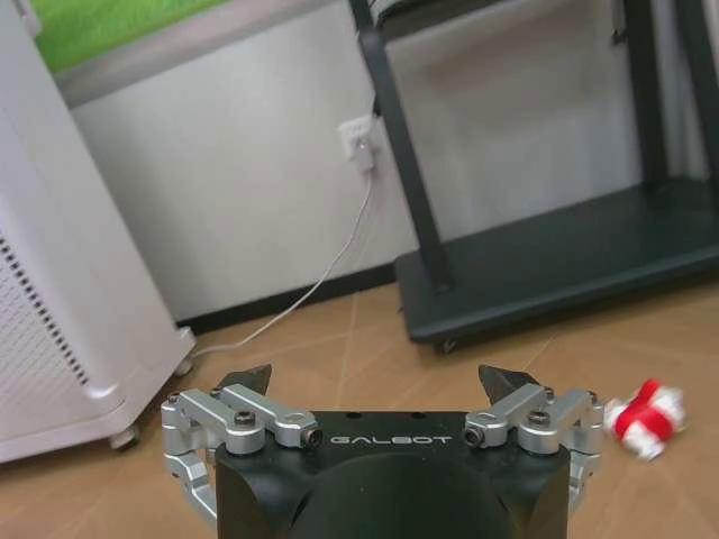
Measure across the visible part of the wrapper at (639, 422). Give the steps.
Real size ≈ 8.4 cm
Opposite edges: (622, 444), (669, 387)
Apparent size = √((669 − 622)² + (444 − 387)²) = 74 px
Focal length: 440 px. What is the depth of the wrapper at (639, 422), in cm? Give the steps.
Distance from the camera = focal length × real size ÷ apparent size = 440 × 8.4 ÷ 74 = 49.9 cm
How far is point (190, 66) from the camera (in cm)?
106.5
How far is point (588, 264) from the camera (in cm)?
76.6
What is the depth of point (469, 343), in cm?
81.9
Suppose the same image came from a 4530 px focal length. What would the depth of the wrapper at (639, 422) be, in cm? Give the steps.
Distance from the camera = focal length × real size ÷ apparent size = 4530 × 8.4 ÷ 74 = 514.2 cm
